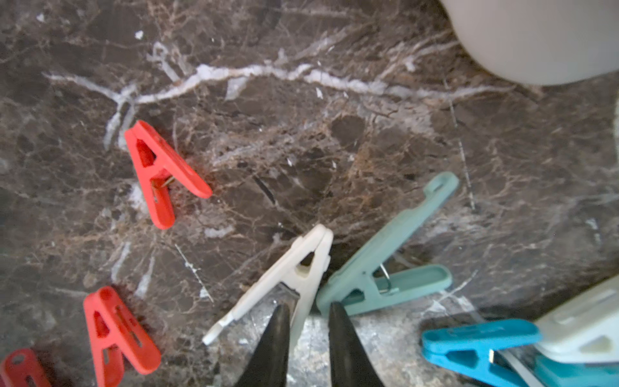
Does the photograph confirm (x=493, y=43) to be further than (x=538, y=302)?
No

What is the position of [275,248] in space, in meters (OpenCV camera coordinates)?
(-0.016, 0.027, 0.111)

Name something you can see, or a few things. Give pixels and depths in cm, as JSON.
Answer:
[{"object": "white clothespin", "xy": [292, 272], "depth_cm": 10.3}]

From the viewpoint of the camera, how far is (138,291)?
0.390 ft

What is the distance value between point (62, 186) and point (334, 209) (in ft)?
0.485

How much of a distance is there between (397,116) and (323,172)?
4.2cm

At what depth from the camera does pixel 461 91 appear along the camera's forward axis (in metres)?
0.100

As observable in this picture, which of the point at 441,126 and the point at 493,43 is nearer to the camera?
the point at 493,43

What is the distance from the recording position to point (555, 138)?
3.85 inches

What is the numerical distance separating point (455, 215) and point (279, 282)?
0.089m

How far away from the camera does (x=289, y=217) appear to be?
0.109 meters

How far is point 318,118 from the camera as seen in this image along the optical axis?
10.5cm

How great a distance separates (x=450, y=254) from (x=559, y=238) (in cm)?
4.9

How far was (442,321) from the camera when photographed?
0.108 m

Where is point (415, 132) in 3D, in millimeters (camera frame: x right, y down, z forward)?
(50, -26, 102)

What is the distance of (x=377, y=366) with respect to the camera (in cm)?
11.1

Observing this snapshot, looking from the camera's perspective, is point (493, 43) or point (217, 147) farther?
point (217, 147)

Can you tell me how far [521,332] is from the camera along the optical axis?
0.319 feet
